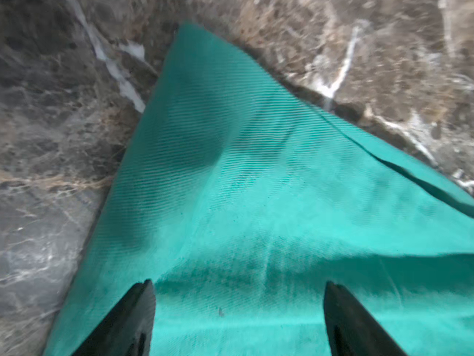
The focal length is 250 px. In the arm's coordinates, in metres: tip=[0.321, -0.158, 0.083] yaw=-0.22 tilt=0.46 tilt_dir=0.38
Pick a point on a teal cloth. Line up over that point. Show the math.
Teal cloth: pixel (261, 201)
Where the gripper would land: (210, 230)
Error right in the picture ≈ 0.031 m
Error up in the picture ≈ 0.013 m
Picture right, in the arm's axes = (cos(yaw), sin(yaw)) = (cos(-0.22), sin(-0.22)) = (0.976, -0.218)
Picture up, in the arm's axes = (-sin(yaw), cos(yaw)) = (0.218, 0.976)
Move = error right · picture right + error up · picture up = 0.031 · (0.976, -0.218) + 0.013 · (0.218, 0.976) = (0.033, 0.006) m
Goal = tip + move = (0.321, -0.158) + (0.033, 0.006) = (0.354, -0.152) m
Distance to move = √(0.033² + 0.006²) = 0.034 m
Lined up before moving (within 0.02 m)? 0.034 ≥ 0.02, so no
